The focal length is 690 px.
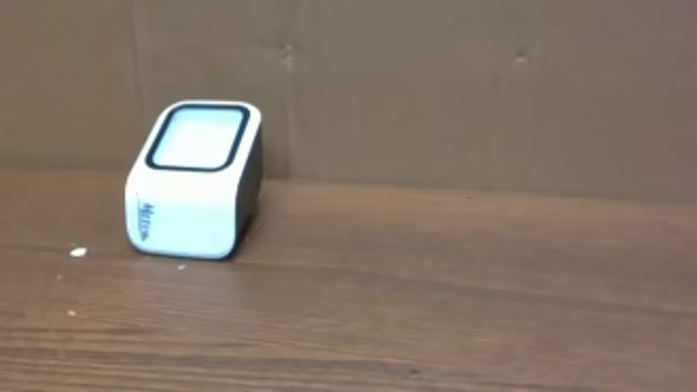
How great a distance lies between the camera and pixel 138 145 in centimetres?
68.5

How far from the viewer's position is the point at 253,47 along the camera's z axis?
0.629m

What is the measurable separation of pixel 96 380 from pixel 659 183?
1.590 ft

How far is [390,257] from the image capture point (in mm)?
531

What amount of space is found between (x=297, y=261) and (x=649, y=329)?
232 mm

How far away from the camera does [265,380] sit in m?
0.396

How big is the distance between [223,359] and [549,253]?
0.263 metres

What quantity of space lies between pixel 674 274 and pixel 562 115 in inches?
6.43

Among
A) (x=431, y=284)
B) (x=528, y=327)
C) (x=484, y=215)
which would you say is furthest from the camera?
(x=484, y=215)

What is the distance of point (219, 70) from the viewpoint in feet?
2.109

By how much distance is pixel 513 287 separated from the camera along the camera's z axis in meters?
0.497

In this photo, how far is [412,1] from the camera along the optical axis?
0.596 metres

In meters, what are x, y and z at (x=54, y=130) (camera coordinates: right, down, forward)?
(-0.314, -0.071, 0.693)

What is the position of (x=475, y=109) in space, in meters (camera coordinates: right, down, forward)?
(0.106, -0.075, 0.625)

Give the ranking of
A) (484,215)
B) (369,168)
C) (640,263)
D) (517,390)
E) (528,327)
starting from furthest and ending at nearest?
(369,168) > (484,215) > (640,263) > (528,327) > (517,390)

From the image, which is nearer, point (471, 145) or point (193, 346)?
point (193, 346)

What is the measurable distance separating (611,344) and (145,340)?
11.19 inches

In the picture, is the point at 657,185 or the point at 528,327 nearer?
the point at 528,327

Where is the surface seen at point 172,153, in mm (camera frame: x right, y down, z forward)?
(-140, -34, 533)

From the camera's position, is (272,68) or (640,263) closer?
(640,263)

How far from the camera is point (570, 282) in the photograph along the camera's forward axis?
50.5 cm

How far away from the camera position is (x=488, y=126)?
0.629 metres

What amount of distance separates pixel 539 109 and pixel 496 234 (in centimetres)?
12.1
